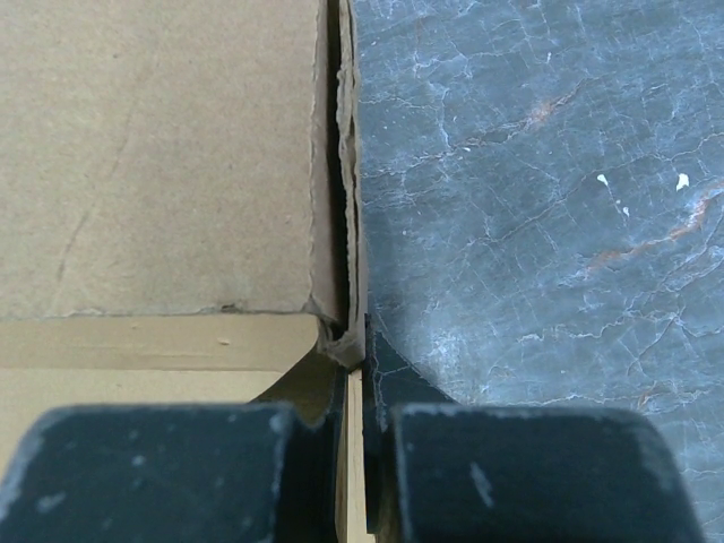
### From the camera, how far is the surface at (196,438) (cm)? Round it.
about 3 cm

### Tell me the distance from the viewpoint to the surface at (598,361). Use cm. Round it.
about 27 cm

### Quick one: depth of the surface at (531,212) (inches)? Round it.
about 11 in

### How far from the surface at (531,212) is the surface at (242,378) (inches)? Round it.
about 8 in

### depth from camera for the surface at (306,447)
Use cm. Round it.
about 4 cm

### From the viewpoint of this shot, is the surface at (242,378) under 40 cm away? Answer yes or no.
yes

